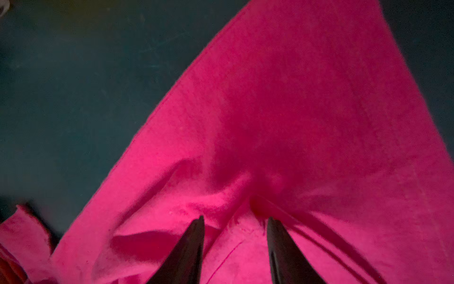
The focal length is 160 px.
what's the forward distance to the pink cloth at <290, 129> from the fingertips along the gripper's pointing direction
I need it in inches. Answer in a sentence. Answer: The fingertips would draw even with the pink cloth at <290, 129> after a forward move of 1in.
Is the gripper lined up with the pink cloth at <290, 129> to within 1.3in? Yes or no? Answer: no
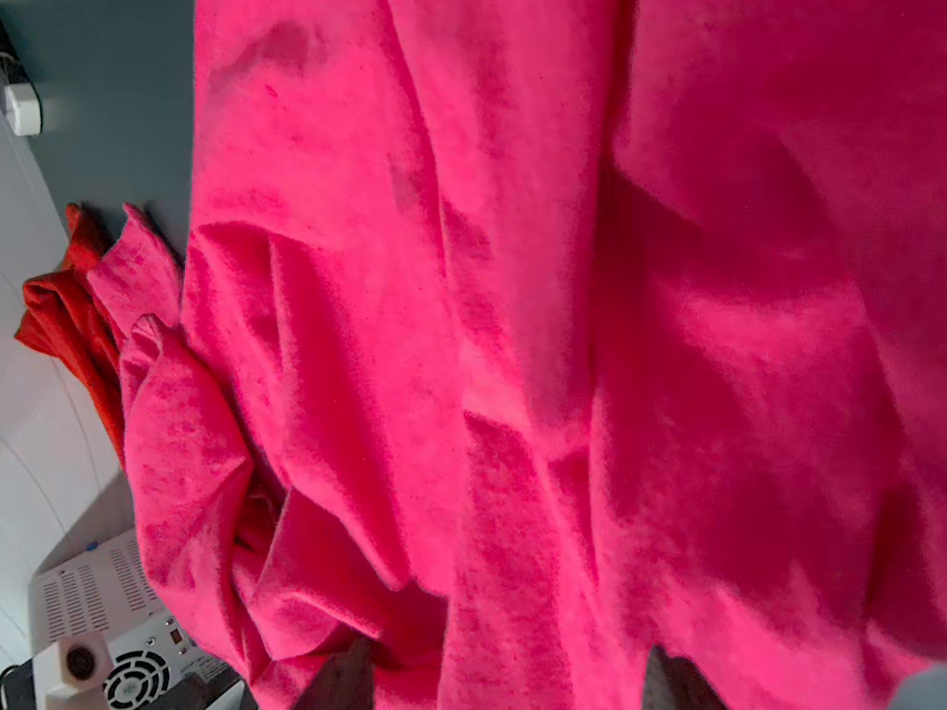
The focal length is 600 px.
what's the forward distance to the pink cloth at <750, 305> from the fingertips along the gripper's pointing direction
I need it in inches. Answer in a sentence. Answer: The fingertips would draw even with the pink cloth at <750, 305> after a forward move of 1in.
